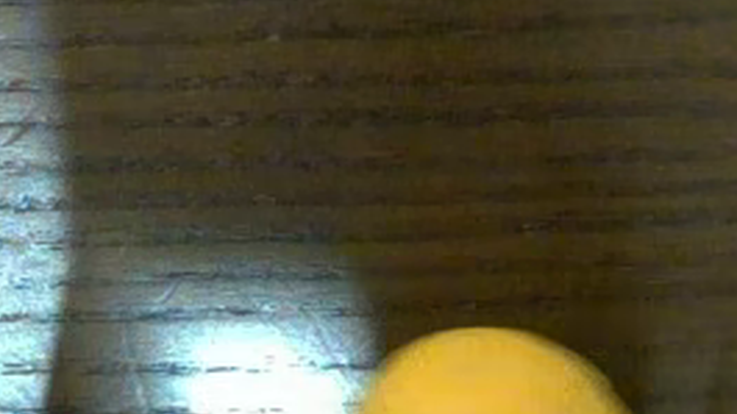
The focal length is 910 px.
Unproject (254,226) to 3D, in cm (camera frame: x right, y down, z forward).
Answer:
(-1.1, 0.2, 8.4)

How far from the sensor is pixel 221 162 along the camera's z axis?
82 mm

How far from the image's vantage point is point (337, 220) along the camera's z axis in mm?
83

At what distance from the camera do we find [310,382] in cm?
9.0

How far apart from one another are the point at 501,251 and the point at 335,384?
2.2cm

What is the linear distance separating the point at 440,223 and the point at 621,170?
17mm

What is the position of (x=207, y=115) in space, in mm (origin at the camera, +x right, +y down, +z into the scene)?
(-14, -8, 81)

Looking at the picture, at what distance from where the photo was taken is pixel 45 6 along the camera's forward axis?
77 mm

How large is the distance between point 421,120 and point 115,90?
0.027 m

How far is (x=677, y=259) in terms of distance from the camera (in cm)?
8.4

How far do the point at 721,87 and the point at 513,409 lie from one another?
34 mm

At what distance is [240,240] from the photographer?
0.084 m

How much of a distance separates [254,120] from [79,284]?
0.024 meters

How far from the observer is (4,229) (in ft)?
0.278

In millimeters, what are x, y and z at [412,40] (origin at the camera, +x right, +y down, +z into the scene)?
(4, -14, 78)

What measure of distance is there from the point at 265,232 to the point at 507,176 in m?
0.023

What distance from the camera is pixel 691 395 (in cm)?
8.9

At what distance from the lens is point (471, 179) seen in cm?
8.2
